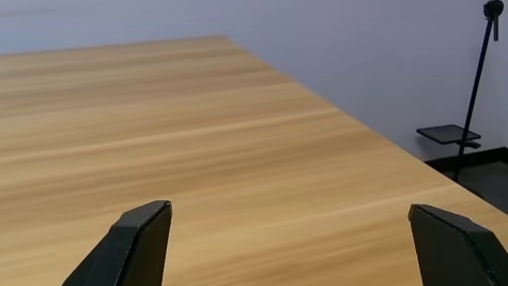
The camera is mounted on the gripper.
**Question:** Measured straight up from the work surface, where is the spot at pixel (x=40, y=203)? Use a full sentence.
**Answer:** Relative to the work surface, the height of the spot at pixel (x=40, y=203) is 0mm.

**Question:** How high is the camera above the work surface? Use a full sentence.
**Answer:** The camera is 174mm above the work surface.

